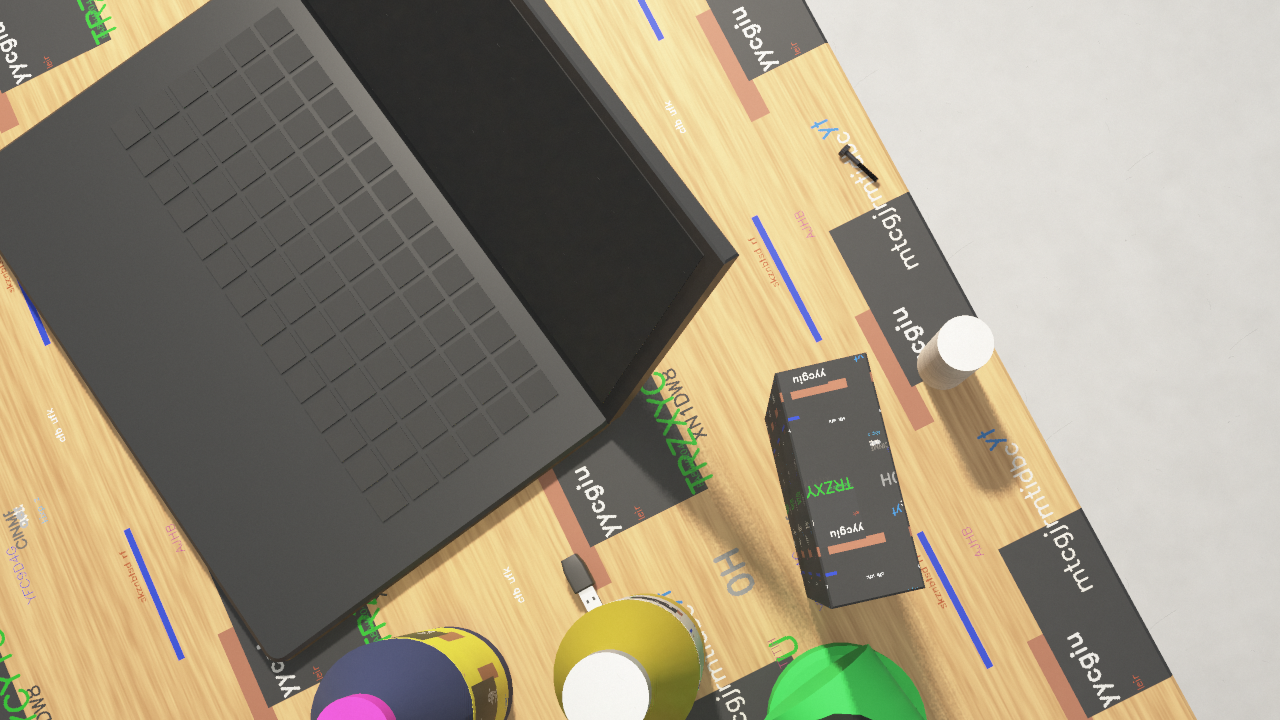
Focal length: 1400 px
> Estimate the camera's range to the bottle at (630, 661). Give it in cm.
48.4
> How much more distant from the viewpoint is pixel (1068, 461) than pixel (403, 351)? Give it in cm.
88.3
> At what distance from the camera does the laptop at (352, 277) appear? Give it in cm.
73.6
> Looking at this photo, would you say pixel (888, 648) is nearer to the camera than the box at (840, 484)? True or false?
False.
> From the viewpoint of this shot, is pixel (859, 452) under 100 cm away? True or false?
True.
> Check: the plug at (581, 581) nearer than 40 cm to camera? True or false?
False.
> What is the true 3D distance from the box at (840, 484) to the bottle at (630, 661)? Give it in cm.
11.2
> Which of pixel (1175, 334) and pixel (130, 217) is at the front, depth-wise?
pixel (130, 217)
